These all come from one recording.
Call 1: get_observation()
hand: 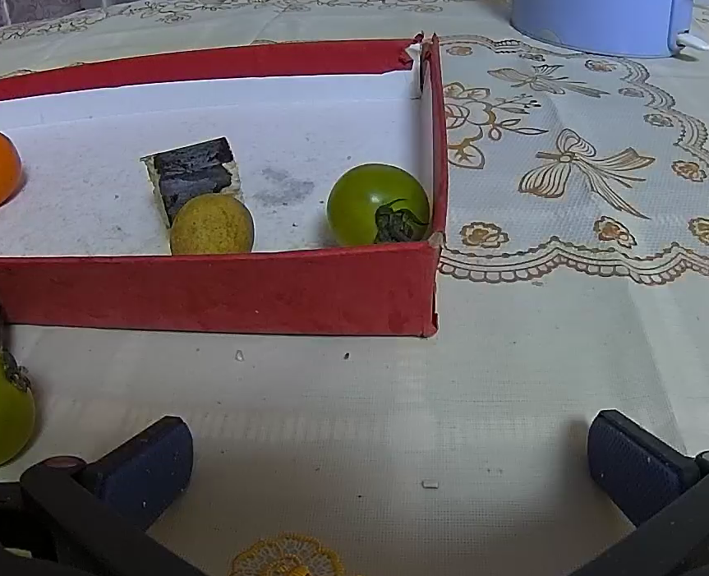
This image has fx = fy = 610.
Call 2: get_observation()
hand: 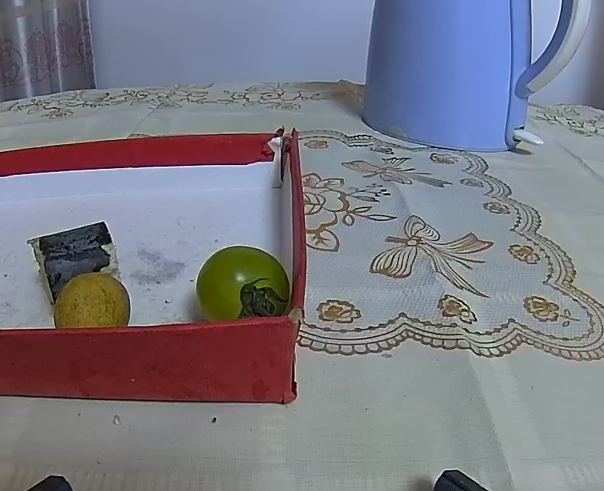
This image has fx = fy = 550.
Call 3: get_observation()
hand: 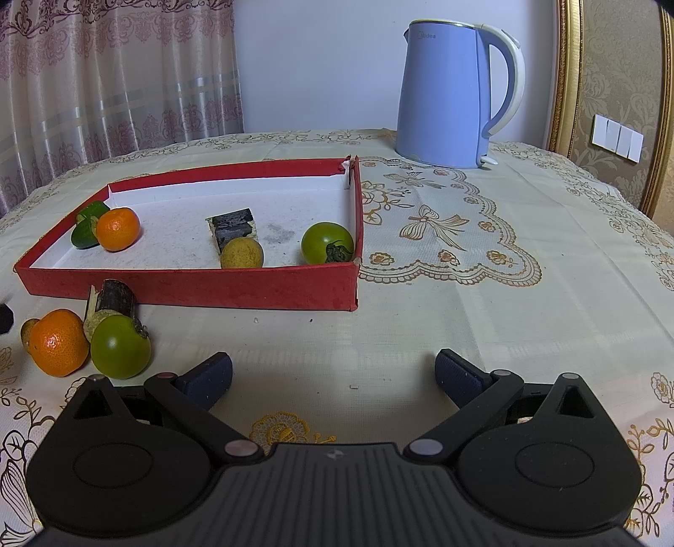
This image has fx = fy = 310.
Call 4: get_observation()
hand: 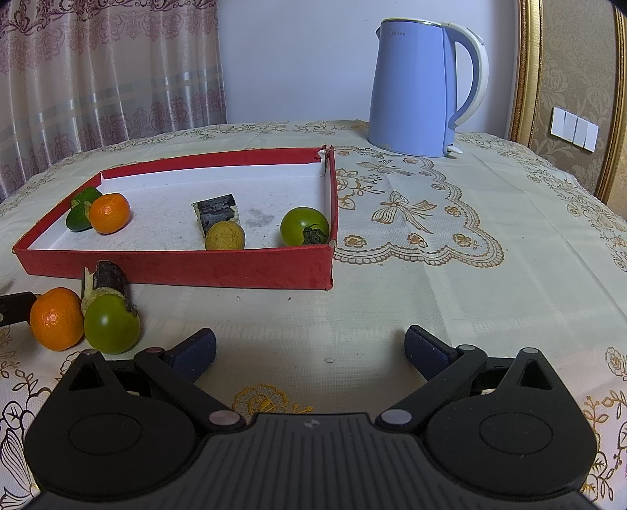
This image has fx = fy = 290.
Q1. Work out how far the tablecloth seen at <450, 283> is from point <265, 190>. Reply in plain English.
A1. A straight line from the tablecloth seen at <450, 283> to point <265, 190> would be 203 mm long.

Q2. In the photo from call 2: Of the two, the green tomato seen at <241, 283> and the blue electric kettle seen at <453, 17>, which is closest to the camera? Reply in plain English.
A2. Looking at the green tomato seen at <241, 283> and the blue electric kettle seen at <453, 17>, the camera sits closer to the green tomato.

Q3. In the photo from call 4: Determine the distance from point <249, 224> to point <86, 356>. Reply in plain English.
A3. distance from point <249, 224> to point <86, 356> is roughly 192 mm

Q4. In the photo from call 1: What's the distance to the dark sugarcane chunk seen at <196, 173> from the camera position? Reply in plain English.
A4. The camera is separated from the dark sugarcane chunk seen at <196, 173> by 214 mm.

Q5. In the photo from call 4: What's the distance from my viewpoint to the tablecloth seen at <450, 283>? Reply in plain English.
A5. Seen from the camera, the tablecloth seen at <450, 283> lies at a depth of 189 mm.

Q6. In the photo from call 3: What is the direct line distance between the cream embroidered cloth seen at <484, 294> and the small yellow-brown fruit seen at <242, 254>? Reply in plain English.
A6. Measured point to point, the cream embroidered cloth seen at <484, 294> and the small yellow-brown fruit seen at <242, 254> are 162 mm apart.

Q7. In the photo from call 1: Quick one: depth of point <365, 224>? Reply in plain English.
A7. The camera's distance to point <365, 224> comes out to 197 mm.

